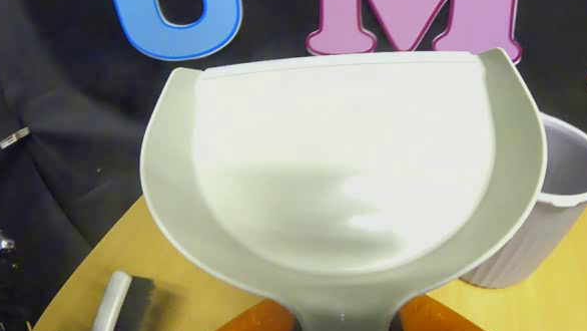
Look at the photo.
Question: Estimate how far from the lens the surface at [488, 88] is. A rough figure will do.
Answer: 151 mm.

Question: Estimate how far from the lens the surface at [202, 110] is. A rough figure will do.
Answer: 187 mm.

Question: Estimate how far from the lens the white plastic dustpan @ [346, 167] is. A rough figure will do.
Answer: 161 mm.

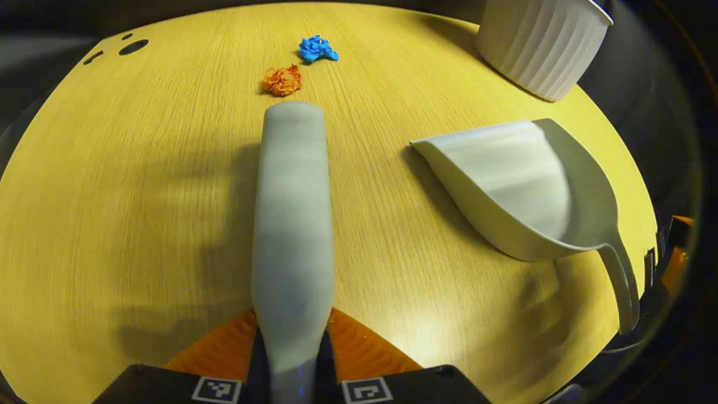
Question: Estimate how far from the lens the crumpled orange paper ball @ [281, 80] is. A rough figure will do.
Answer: 219 mm.

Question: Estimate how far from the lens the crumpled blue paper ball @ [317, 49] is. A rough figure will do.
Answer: 251 mm.

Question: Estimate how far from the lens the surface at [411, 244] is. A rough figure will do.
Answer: 175 mm.

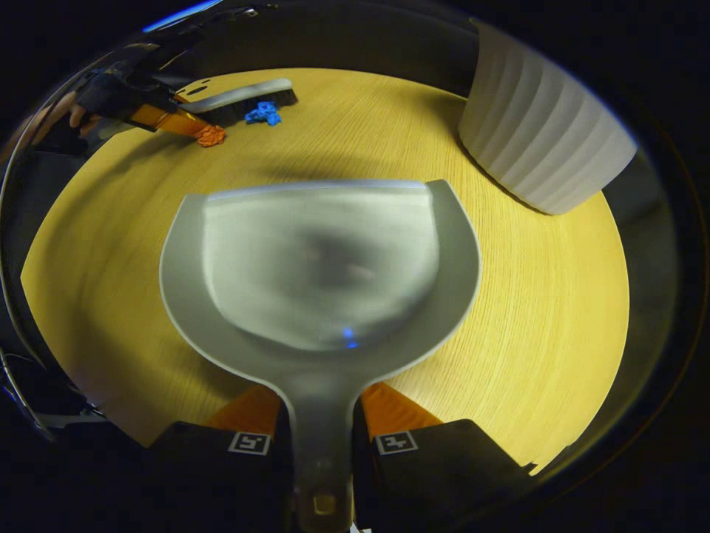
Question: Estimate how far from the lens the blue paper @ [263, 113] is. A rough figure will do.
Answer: 213 mm.

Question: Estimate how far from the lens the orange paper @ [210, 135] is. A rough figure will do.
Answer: 201 mm.

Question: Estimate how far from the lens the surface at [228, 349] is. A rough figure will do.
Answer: 118 mm.

